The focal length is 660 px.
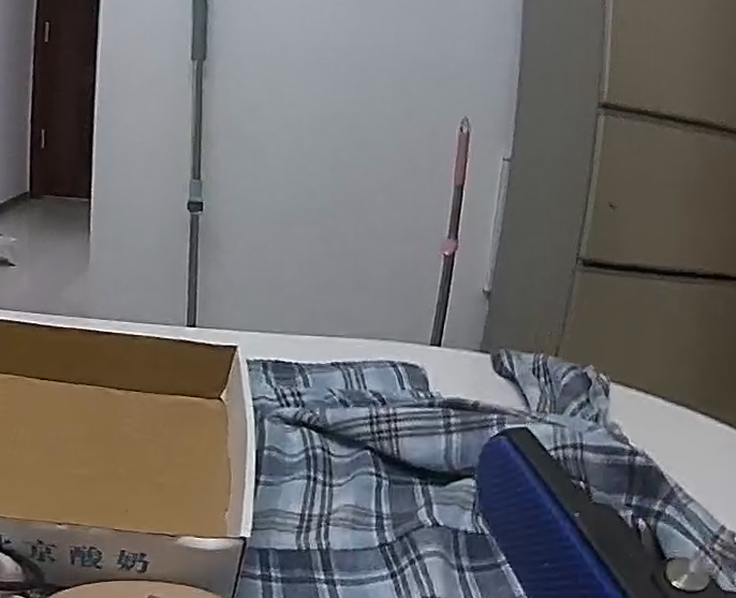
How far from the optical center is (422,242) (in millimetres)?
1501

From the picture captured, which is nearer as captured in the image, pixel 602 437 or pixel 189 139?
pixel 602 437

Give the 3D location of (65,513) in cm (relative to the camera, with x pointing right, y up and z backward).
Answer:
(-13.7, -10.6, -27.8)

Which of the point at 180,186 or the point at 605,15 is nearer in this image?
the point at 605,15

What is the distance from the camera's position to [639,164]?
0.995m

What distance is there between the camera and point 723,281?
42.15 inches

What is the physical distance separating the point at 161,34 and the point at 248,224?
466 millimetres

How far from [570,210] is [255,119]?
0.699 meters

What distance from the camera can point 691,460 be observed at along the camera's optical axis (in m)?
0.436

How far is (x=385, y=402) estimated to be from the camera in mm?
451

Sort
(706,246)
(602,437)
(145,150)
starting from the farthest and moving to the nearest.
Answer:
1. (145,150)
2. (706,246)
3. (602,437)

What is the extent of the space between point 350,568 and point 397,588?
2.7 centimetres

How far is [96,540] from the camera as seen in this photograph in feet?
0.744

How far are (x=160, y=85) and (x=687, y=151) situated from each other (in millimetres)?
1073

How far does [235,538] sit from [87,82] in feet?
13.417

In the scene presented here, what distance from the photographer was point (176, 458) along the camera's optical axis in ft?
1.126

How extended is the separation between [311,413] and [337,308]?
44.20 inches

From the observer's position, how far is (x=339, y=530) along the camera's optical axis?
31.6cm

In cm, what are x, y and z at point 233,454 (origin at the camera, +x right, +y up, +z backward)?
(-6.8, -8.2, -33.4)

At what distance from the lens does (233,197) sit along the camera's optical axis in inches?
56.08

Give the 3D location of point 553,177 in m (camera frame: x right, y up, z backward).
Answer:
(0.355, 0.215, -1.193)

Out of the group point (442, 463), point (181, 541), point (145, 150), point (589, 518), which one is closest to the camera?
point (589, 518)

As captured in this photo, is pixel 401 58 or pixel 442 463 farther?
pixel 401 58
